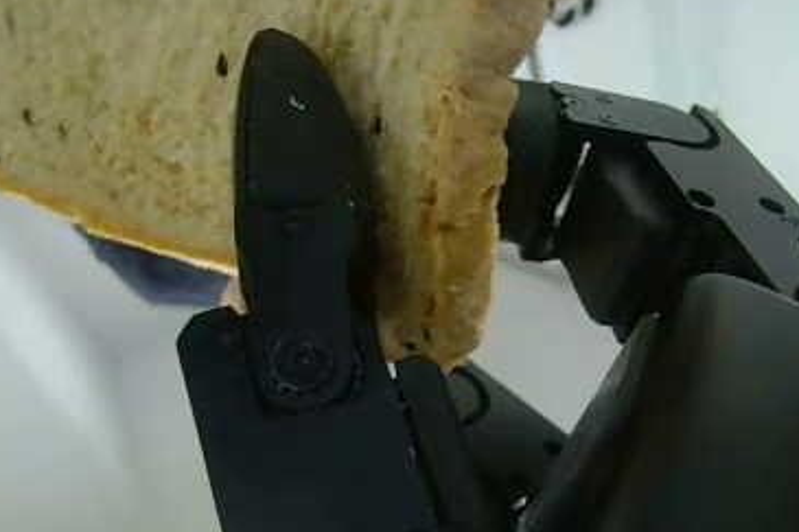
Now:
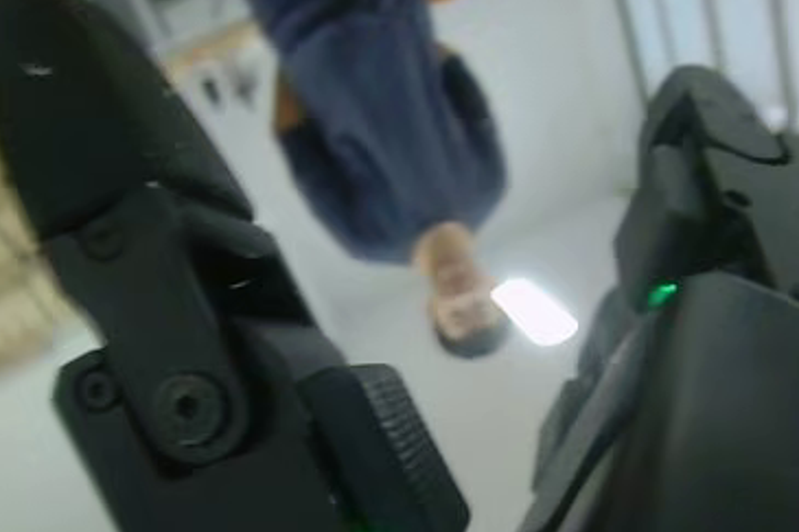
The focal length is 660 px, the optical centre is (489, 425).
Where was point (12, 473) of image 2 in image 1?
out of view
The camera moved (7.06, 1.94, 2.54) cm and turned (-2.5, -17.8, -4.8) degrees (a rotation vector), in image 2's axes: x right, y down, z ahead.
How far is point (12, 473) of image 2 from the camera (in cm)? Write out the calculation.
Match in image 1: out of view, so can't triangulate
Depth by eye ≈ 321.3 cm
